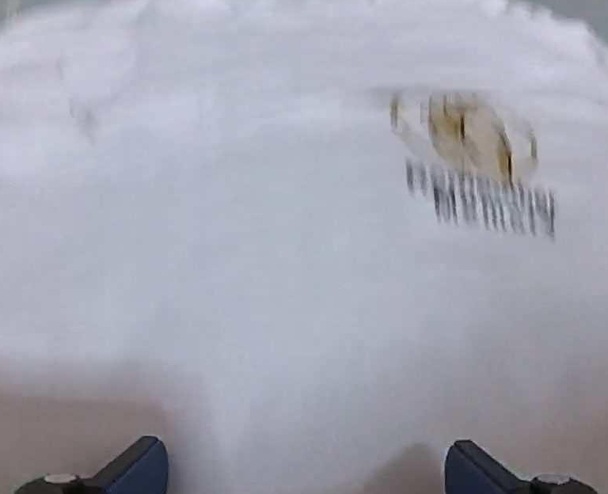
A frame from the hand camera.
**Question:** Am I right that the spot at x=117, y=24 is closer to the camera than the spot at x=184, y=376, or not?
**Answer:** nope

**Question:** Could you figure out which of the spot at x=298, y=396 and the spot at x=188, y=176 is farther away?
**Answer:** the spot at x=188, y=176

**Question:** Order the spot at x=389, y=311 and the spot at x=526, y=70 by distance to the camera: which is closest?
**Answer:** the spot at x=389, y=311

